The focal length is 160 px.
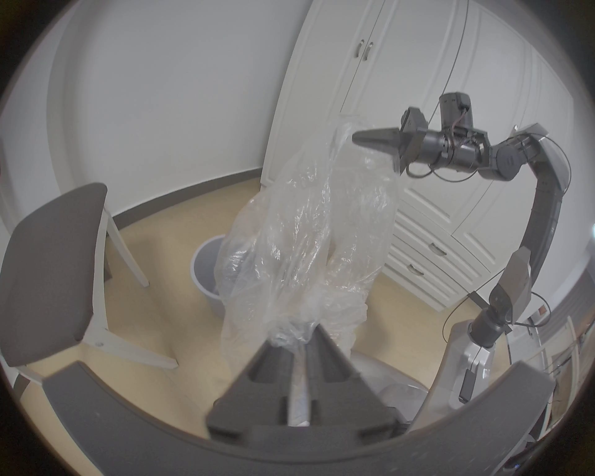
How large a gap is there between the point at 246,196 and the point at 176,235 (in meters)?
0.56

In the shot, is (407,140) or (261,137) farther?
(261,137)

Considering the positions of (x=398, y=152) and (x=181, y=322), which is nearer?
(x=398, y=152)

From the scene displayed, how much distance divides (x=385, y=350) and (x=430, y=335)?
1.304 feet

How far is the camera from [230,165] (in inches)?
41.56

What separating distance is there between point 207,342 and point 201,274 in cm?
24.1

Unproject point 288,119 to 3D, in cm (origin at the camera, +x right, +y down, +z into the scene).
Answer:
(-5.1, -69.3, 80.4)

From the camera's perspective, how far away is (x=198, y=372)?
36.0 centimetres

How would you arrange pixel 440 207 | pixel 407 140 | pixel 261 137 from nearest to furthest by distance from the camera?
pixel 407 140 → pixel 440 207 → pixel 261 137

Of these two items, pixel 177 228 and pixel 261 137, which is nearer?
pixel 177 228

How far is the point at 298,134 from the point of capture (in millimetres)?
826

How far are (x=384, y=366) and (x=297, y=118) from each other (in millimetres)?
1137

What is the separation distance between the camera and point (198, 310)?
0.51m

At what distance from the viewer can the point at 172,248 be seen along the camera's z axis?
2.120 ft

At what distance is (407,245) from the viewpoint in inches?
30.64

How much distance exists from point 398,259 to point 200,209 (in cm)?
122.0

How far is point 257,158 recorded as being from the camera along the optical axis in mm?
1236

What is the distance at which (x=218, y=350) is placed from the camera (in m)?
0.43

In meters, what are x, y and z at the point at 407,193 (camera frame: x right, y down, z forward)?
(0.538, -0.216, 0.672)

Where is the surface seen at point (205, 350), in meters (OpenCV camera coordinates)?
(-0.303, 0.372, 0.421)

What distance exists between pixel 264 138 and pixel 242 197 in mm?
526

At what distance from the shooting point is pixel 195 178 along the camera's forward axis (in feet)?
2.85

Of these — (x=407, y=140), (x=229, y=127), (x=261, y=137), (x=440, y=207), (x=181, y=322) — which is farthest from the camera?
(x=261, y=137)
